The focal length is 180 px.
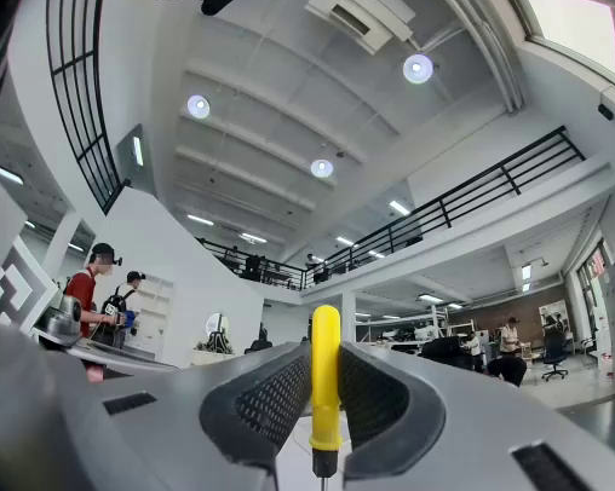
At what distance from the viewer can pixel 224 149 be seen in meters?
5.405

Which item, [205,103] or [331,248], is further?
[331,248]

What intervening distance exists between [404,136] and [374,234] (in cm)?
289.2

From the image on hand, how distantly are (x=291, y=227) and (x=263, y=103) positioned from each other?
518.5cm

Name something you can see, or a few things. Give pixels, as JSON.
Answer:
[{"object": "screwdriver", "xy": [325, 371]}]

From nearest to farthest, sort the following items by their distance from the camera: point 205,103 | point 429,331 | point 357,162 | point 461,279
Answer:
point 429,331
point 205,103
point 461,279
point 357,162

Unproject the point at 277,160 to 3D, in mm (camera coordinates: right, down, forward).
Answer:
(-984, -2744, 5664)

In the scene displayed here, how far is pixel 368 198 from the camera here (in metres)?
5.015

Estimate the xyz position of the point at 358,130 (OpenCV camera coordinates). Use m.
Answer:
(1.334, -3.178, 4.445)

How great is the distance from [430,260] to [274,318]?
5.576m

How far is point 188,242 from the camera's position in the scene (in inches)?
146.44

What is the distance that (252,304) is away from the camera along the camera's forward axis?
13.269 feet

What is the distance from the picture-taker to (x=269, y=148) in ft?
16.996

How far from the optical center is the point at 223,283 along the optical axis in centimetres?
386.3

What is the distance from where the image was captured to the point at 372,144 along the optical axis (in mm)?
4741

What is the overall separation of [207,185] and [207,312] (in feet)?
16.917

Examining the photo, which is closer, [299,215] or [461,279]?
[461,279]

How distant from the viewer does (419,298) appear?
13.486 ft
